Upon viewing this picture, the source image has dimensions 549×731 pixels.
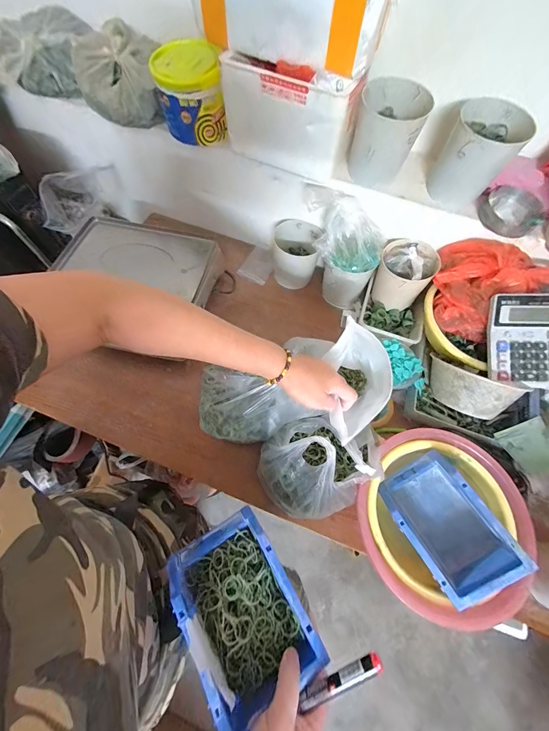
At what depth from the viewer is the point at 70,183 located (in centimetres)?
71.3

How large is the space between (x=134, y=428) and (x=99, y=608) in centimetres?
38.2

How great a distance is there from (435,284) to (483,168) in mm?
194

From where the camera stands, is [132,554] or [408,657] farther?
[408,657]

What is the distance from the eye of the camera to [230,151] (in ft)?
1.840

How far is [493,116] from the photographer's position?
46.1cm

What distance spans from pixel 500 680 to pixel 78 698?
5.297ft

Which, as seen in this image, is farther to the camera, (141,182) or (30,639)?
(141,182)

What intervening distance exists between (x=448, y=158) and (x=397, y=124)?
4.31 inches

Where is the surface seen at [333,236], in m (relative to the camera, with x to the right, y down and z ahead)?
(0.123, -0.269, 0.575)

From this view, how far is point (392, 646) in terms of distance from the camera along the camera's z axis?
103.4cm

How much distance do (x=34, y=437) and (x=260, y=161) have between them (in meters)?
0.890

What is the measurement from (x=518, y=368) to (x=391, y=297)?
0.262 m

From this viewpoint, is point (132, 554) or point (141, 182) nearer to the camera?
point (132, 554)

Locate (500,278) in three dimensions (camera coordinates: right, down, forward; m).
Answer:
(0.414, -0.159, 0.504)

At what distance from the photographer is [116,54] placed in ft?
1.753

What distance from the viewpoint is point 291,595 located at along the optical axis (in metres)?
0.318

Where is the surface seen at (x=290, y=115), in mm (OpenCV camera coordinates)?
(28, -422, 464)

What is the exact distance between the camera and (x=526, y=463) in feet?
1.622

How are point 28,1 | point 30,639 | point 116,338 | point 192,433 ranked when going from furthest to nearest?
point 28,1
point 192,433
point 116,338
point 30,639

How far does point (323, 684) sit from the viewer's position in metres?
0.278

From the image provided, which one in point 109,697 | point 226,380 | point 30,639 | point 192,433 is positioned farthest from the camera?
point 192,433

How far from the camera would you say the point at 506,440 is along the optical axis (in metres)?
0.502
